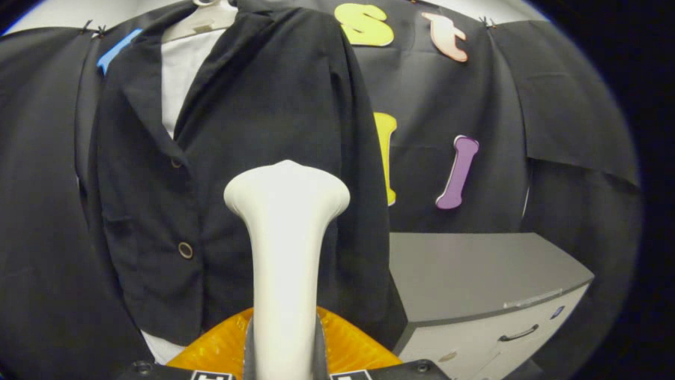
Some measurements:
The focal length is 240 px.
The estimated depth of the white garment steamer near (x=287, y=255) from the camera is 0.119 m.
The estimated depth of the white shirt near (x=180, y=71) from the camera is 0.236 m.
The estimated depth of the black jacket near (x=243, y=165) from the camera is 0.250 m.
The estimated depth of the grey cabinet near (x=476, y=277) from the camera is 0.330 m.
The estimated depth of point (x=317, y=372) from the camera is 0.067 m.
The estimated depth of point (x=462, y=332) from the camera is 0.247 m.
